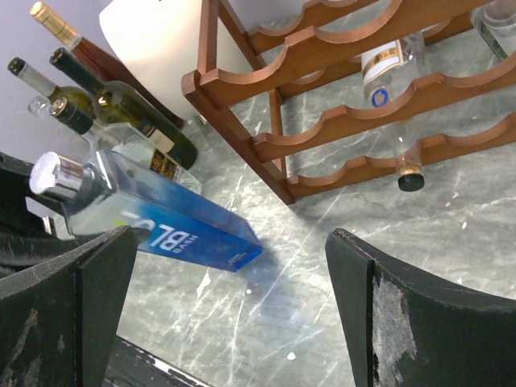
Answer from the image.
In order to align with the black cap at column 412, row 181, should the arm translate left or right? Right.
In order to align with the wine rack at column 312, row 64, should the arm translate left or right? Right.
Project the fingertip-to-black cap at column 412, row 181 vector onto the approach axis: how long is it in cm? About 19.2 cm.
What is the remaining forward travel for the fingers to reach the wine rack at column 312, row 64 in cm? About 21.0 cm.
